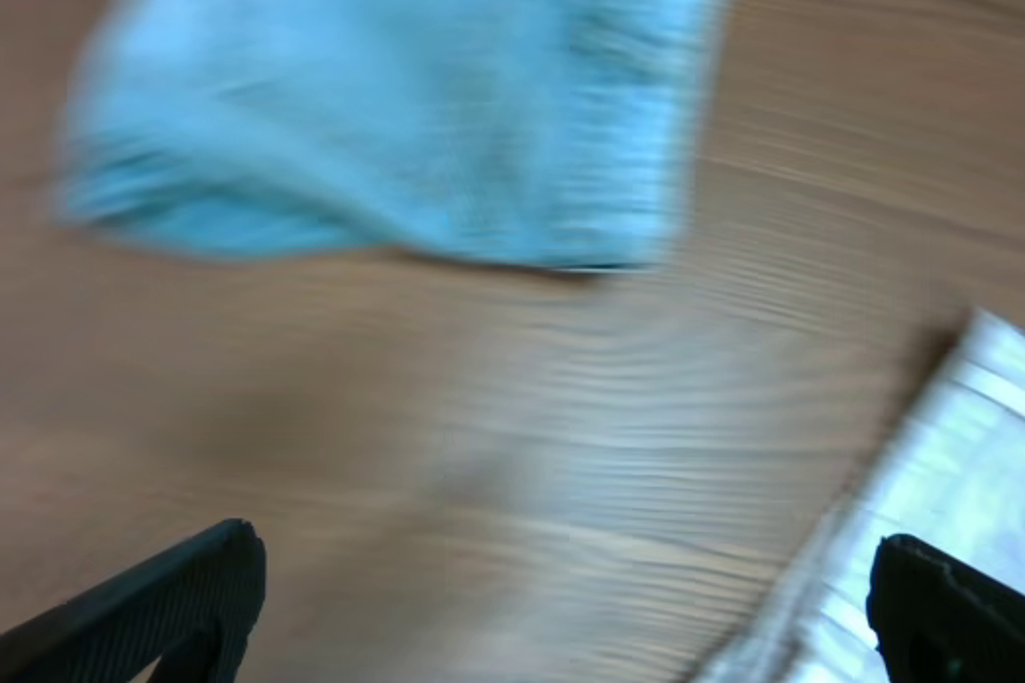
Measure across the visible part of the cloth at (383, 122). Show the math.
True size ≈ 30.2 cm
Opposite edges: (69, 122), (692, 122)
Size in the image = 692 - 69 = 623 px
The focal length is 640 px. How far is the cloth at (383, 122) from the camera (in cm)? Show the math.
Depth = focal length × true size / size in the image = 640 × 30.2 / 623 = 31.0 cm
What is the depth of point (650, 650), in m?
0.31
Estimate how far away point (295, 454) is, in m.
0.30
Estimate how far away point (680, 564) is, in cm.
32.1
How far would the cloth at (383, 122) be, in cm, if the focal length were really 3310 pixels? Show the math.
Depth = focal length × true size / size in the image = 3310 × 30.2 / 623 = 160.5 cm
